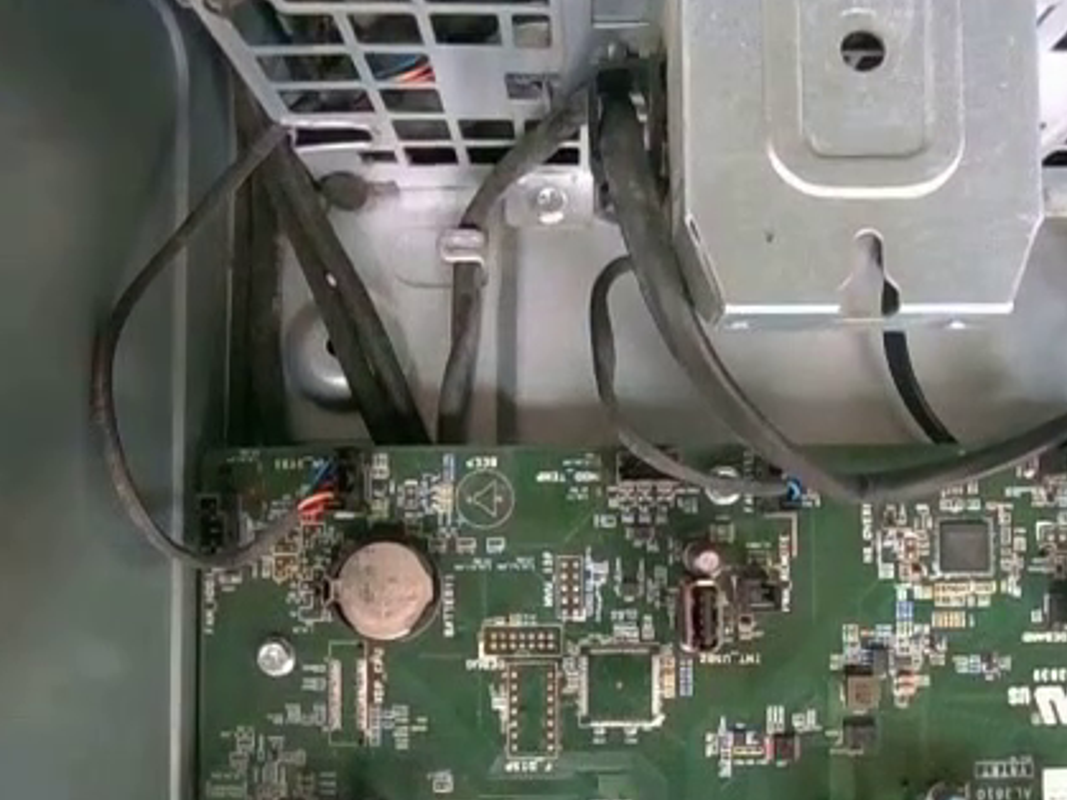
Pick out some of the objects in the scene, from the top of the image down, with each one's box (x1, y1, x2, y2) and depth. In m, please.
- black cable: [435, 87, 588, 443], 0.197 m
- black cable: [260, 148, 430, 443], 0.224 m
- black cable: [881, 331, 957, 443], 0.219 m

